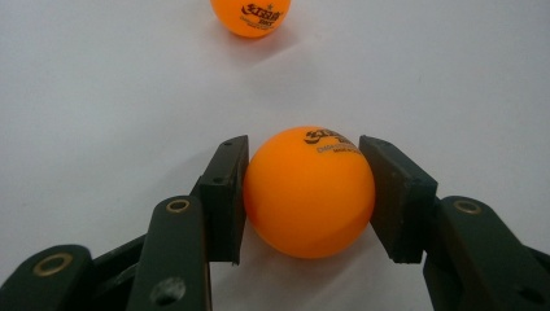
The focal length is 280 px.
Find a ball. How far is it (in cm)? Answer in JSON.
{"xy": [308, 185], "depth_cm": 6.4}
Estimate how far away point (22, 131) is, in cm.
11.9
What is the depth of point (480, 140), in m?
0.13
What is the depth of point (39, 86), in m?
0.13
